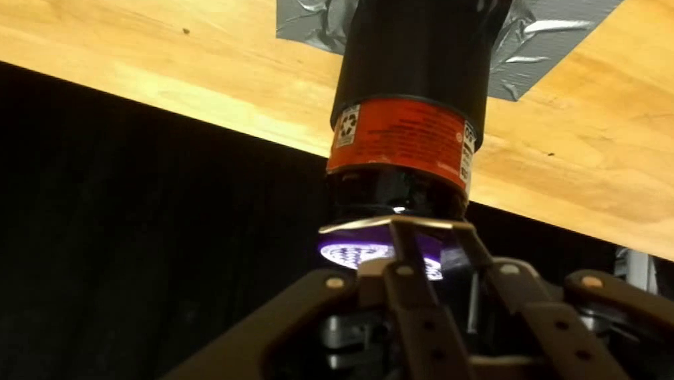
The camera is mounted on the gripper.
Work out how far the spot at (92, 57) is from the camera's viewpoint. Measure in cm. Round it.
about 38cm

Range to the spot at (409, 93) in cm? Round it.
about 22cm

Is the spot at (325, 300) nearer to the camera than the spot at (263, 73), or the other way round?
the spot at (325, 300)

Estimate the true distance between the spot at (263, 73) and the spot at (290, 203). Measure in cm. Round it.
about 37cm

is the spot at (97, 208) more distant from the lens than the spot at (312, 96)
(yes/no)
yes

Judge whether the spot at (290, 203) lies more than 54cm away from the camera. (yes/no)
yes

